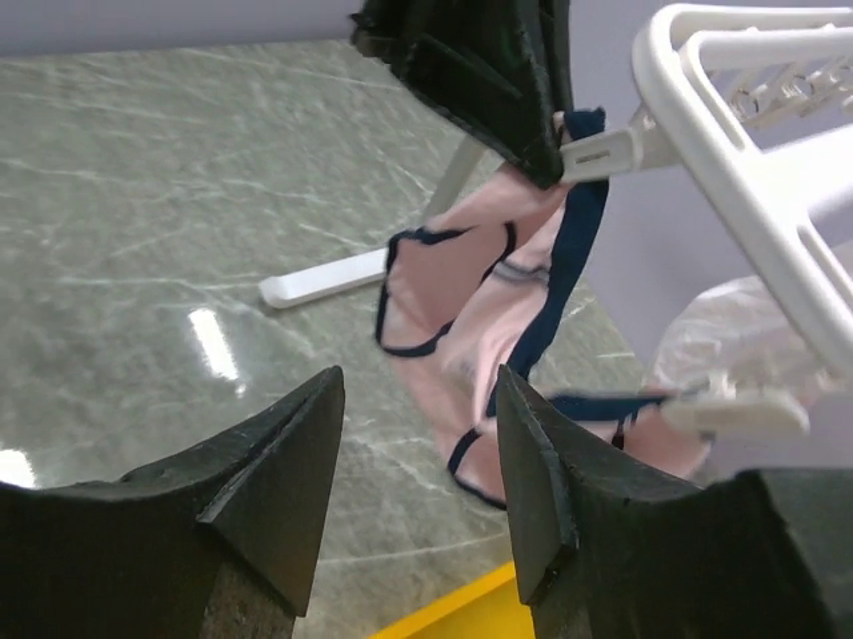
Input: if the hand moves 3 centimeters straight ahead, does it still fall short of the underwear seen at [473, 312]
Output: Yes.
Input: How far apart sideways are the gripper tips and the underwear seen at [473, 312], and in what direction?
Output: Just about 21 millimeters to the right.
